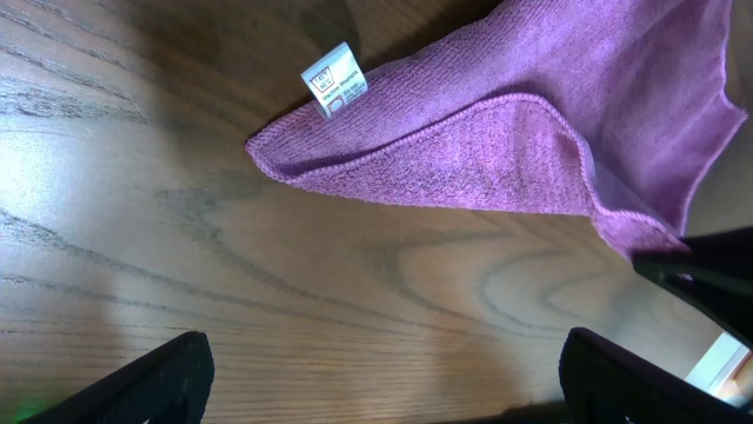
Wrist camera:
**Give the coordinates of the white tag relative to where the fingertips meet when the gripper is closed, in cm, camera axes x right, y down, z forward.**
(-1.6, -8.4, 4.6)

